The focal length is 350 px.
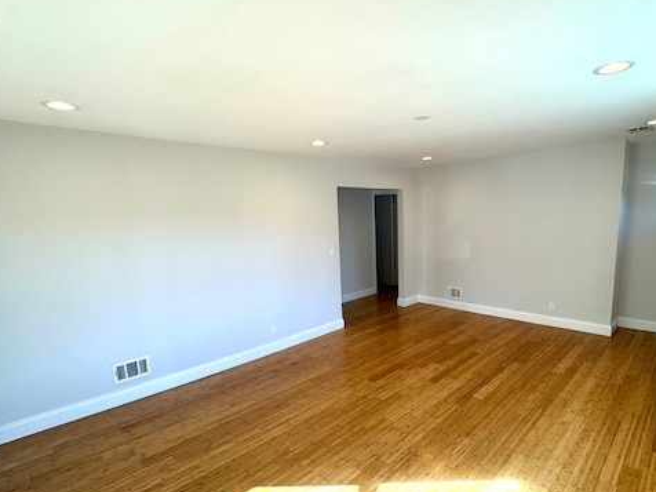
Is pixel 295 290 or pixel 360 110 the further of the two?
pixel 295 290

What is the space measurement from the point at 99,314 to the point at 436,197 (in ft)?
15.8

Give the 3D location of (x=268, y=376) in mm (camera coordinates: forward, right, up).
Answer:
(3696, -602, -1399)

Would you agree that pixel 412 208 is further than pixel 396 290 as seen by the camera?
No

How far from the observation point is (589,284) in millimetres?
4181

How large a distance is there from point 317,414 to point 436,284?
3.77 metres

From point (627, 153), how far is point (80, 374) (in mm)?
6206

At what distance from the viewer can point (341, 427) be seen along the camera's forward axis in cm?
270

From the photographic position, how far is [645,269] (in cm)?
406

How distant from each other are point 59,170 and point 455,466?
369cm

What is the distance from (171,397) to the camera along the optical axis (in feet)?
11.2

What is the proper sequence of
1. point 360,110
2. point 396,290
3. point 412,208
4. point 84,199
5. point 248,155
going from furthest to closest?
1. point 396,290
2. point 412,208
3. point 248,155
4. point 84,199
5. point 360,110

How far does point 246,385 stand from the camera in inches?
139

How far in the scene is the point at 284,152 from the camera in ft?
14.0

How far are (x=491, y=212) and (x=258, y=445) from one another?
174 inches

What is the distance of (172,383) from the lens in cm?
360

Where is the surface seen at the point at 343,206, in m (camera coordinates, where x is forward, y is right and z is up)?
(6.65, 0.36, 0.72)

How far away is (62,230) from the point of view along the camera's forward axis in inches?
121

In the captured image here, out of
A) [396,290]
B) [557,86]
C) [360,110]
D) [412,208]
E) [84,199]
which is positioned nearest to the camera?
[557,86]

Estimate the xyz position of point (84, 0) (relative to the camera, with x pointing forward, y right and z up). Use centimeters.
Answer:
(131, -78, 80)

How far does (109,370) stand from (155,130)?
2.13m

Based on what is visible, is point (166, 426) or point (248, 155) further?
point (248, 155)

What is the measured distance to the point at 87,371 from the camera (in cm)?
319
